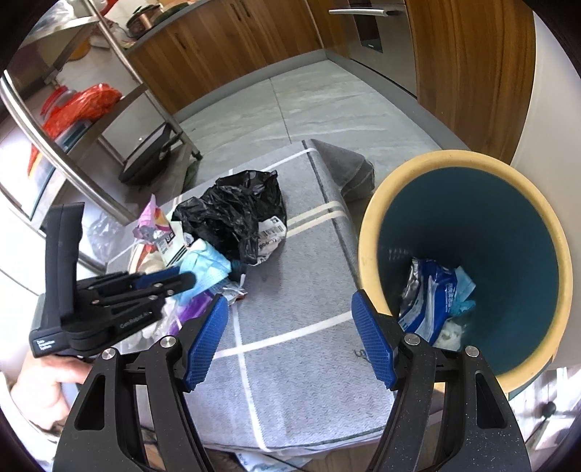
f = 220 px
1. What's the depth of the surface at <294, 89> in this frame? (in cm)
101.0 cm.
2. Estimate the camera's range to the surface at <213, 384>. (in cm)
19.4 cm.
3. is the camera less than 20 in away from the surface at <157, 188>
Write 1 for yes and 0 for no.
0
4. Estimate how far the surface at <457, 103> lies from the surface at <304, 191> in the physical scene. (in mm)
450 mm.
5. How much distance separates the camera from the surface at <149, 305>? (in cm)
12.8 cm.
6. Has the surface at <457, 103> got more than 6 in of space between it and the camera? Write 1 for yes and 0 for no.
1
